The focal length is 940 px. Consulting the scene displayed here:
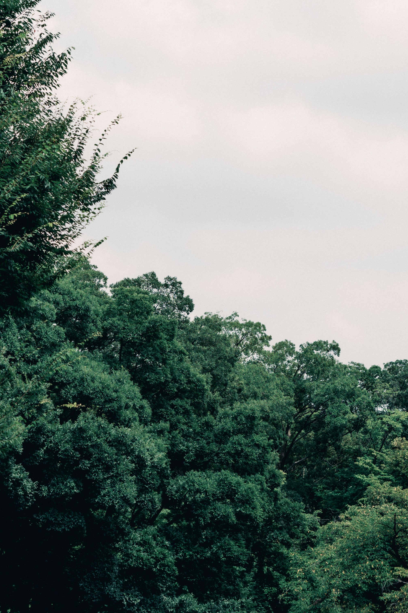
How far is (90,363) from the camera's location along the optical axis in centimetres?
3314

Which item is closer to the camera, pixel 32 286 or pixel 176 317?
pixel 32 286

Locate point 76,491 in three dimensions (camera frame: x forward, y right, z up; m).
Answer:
(29.51, -3.88, -5.63)

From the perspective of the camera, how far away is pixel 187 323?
4668 centimetres

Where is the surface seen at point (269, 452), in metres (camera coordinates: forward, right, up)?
(39.94, 2.78, -6.15)

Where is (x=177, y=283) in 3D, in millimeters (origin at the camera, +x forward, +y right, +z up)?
(45580, -1265, 1147)

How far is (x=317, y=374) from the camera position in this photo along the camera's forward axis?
54.3 meters

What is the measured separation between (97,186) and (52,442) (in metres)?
17.3

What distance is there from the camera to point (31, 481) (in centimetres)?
2913

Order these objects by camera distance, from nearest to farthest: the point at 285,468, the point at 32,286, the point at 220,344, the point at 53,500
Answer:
the point at 32,286, the point at 53,500, the point at 220,344, the point at 285,468

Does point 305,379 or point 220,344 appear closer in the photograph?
point 220,344

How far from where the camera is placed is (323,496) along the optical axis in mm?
52318

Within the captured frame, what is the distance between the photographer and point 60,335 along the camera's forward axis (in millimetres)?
32093

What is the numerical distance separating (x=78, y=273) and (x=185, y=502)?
993 centimetres

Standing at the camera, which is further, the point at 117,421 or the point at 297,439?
the point at 297,439

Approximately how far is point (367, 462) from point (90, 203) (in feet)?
122

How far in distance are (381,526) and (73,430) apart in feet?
41.7

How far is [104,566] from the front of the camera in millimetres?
31737

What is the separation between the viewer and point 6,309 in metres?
13.3

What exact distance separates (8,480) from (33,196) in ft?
59.9

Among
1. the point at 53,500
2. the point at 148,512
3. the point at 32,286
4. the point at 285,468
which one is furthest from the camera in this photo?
the point at 285,468

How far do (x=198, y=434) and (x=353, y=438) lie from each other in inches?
632

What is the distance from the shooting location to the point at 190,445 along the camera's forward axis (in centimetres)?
3798
